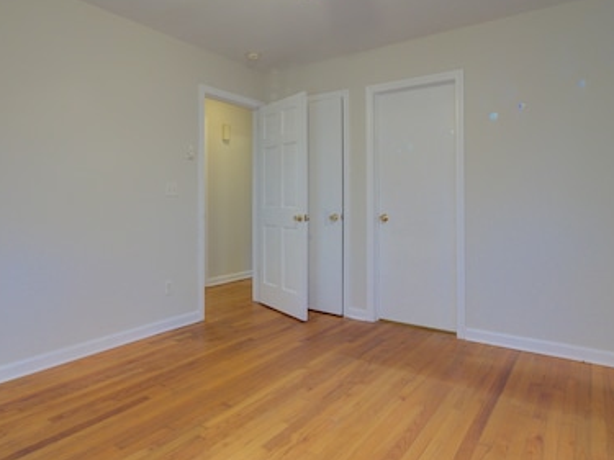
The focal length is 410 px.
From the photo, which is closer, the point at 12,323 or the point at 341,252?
the point at 12,323

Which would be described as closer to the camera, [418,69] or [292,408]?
[292,408]

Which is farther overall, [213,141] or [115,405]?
[213,141]

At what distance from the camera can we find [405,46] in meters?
3.37

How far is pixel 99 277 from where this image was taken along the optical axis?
2.94 m

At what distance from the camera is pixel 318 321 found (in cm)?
378

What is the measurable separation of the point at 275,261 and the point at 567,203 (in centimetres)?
248

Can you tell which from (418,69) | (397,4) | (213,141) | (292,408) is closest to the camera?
(292,408)

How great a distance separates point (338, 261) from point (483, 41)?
218 centimetres

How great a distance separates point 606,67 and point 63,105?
357 cm

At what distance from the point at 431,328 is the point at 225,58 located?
301 cm

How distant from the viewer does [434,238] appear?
11.3 feet

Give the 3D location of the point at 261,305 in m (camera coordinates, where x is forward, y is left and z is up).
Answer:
(4.33, 0.48, -0.74)

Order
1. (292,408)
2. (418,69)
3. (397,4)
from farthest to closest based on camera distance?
(418,69) → (397,4) → (292,408)

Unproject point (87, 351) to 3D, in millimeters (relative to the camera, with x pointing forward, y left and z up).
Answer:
(2898, 1506, -811)

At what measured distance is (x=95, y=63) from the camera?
2777 millimetres

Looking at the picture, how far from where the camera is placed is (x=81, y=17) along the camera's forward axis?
266 cm

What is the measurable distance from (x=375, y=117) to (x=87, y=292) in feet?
8.76

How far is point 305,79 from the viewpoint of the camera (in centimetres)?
398

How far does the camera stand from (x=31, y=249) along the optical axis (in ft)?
8.41

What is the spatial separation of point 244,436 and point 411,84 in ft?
9.24

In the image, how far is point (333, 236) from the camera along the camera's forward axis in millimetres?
3929

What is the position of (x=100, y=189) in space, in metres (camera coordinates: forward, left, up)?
(2.90, 1.47, 0.30)
